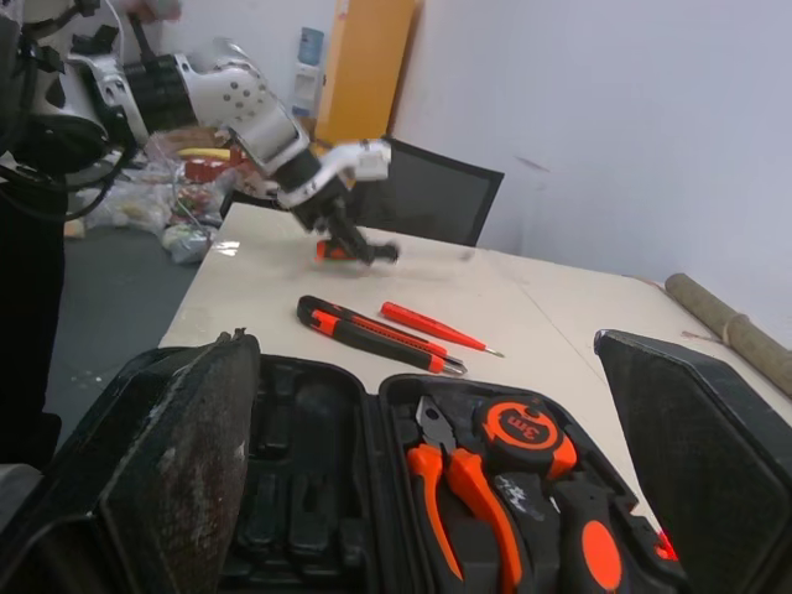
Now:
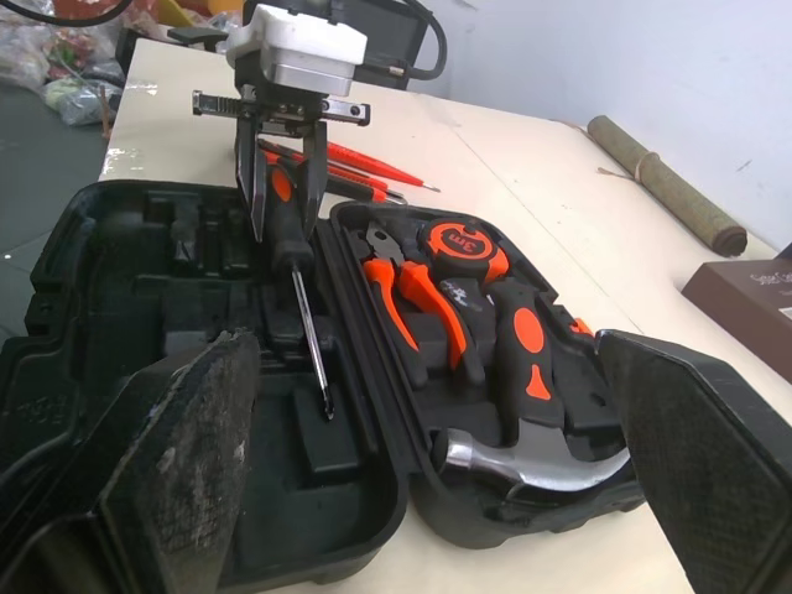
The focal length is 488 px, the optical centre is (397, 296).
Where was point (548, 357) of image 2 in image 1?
[627, 592]
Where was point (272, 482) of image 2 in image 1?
out of view
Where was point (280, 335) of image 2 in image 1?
[301, 546]
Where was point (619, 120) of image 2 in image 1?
[698, 278]
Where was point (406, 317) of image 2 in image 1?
[451, 525]
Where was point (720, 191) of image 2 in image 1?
out of view
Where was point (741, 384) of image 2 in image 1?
on the gripper
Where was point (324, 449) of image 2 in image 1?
out of view
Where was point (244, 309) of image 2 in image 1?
[268, 505]
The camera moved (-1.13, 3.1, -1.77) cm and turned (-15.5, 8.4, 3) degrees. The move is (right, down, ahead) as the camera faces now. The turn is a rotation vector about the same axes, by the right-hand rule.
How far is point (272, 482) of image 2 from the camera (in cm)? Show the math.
In image 1: out of view, so can't triangulate
Depth by eye ~ 18.8 cm
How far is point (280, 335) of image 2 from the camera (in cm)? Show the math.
In image 1: (301, 546)
Lens distortion: small
With the camera's turn undone = (301, 546) rotated by (15.5, -8.4, -3) degrees = (246, 408)
Shift in y = 408 - 335 = 73 px
Pixels from centre = 408 - 296 = 112 px
Depth = (focal length * move down - pixels from centre * move ahead) / shift = (488 * 3.1 - 112 * (-1.77)) / 73 = (1512.8 - (-198.24)) / 73 = 1711.04 / 73 = 23.4 cm
